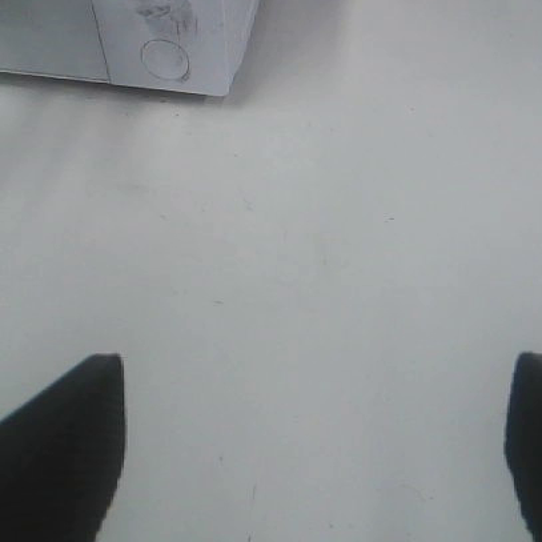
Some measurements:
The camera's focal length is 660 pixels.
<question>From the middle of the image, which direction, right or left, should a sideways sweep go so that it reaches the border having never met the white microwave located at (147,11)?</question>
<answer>Right.</answer>
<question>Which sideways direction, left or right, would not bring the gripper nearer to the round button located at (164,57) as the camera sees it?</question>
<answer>Right.</answer>
